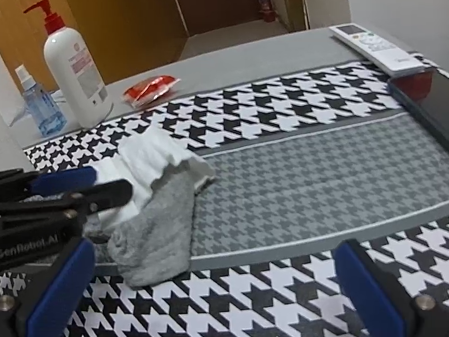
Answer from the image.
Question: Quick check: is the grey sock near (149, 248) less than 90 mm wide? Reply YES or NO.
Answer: YES

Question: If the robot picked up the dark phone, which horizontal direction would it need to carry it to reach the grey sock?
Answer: Left

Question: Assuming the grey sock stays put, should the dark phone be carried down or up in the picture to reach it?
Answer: Down

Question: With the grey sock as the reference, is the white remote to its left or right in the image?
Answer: Right

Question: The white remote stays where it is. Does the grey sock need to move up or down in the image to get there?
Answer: Up

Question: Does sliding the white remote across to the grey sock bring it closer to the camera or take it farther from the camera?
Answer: Closer

